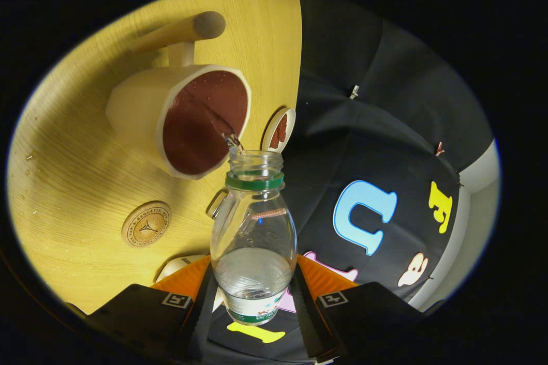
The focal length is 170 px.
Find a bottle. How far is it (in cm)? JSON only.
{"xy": [253, 236], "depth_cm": 9.4}
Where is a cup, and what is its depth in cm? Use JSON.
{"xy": [161, 125], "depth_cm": 5.8}
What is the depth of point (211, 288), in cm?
9.4
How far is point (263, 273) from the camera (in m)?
0.093
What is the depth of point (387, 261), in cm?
51.8
